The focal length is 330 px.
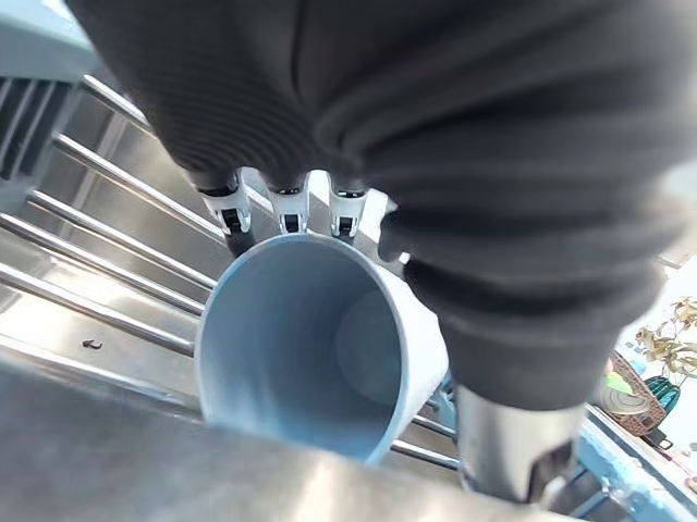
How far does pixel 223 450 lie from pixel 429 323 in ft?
0.32

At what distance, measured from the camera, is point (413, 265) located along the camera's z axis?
7.6 centimetres

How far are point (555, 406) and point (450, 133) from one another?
0.06m

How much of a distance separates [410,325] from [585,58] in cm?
8.2

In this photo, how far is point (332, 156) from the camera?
0.243 feet

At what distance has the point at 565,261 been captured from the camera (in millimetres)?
55

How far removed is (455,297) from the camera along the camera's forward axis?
0.07 metres

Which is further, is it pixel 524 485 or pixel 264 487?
pixel 524 485

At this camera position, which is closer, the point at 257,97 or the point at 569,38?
the point at 569,38

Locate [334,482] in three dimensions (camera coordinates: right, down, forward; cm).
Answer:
(-0.4, 3.7, 5.7)

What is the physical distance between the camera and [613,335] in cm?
6.5

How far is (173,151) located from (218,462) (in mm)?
85

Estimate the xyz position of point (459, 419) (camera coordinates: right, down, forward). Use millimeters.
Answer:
(26, 39, 86)

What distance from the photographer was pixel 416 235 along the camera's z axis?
67 millimetres

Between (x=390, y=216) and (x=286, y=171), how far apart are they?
0.04 metres

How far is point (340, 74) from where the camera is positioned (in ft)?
0.17

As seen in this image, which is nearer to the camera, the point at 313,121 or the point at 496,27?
the point at 496,27

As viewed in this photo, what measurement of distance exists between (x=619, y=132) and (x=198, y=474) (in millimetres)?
78

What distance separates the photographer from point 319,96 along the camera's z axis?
5.9 cm

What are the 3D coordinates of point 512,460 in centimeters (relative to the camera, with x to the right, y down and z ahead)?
(3.6, 4.4, 7.7)

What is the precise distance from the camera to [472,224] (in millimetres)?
58
